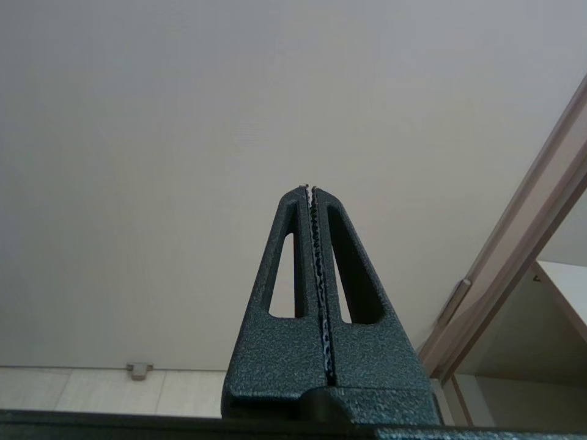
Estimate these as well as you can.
the point at (169, 33) further than 37 inches from cam No
The point at (76, 122) is how far from the camera? Give it in inches. Round it. Digits only. 19
camera distance: the point at (79, 311) less than the point at (140, 114)? No
Of the point at (215, 385) and the point at (519, 68), which is a longer way from the camera? point at (215, 385)
